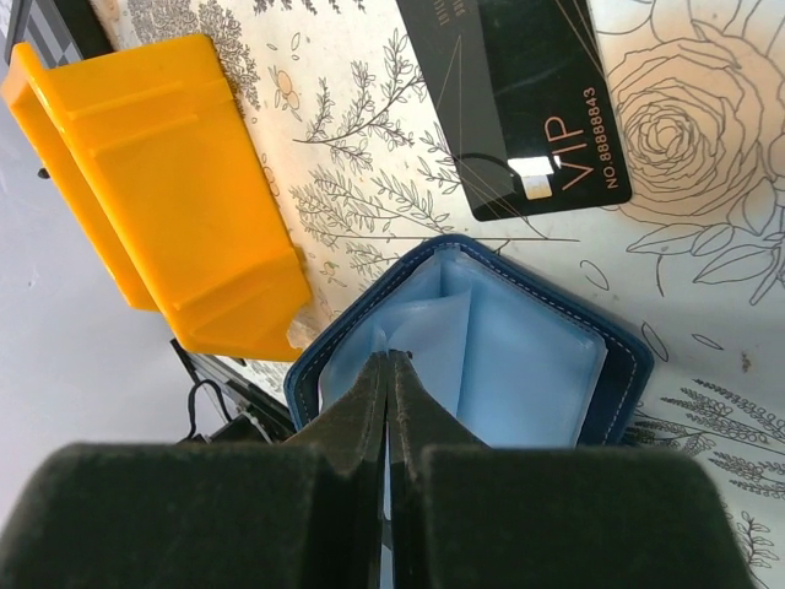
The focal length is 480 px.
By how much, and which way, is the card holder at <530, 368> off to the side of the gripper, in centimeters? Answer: 4.9 centimeters right.
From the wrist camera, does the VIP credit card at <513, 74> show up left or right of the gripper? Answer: Right.
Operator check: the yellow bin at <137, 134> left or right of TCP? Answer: Left.
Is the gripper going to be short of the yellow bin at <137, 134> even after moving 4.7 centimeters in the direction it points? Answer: Yes.
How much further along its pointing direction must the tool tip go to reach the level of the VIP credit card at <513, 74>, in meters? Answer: Around 0.043 meters.
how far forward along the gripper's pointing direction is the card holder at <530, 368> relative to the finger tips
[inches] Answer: Around 0.3 inches.
